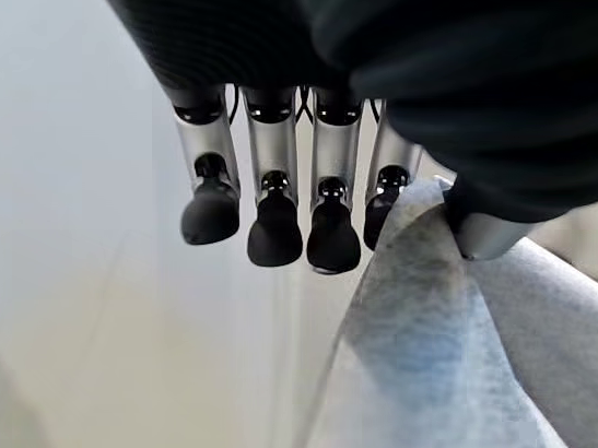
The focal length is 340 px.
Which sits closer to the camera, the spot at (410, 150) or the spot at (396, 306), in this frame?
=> the spot at (396, 306)
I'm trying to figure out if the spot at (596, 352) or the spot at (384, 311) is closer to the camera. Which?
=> the spot at (384, 311)
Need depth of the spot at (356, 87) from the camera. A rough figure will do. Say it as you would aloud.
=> three inches
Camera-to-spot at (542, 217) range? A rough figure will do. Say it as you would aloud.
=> three inches
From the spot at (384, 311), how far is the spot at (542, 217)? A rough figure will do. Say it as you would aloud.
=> two inches
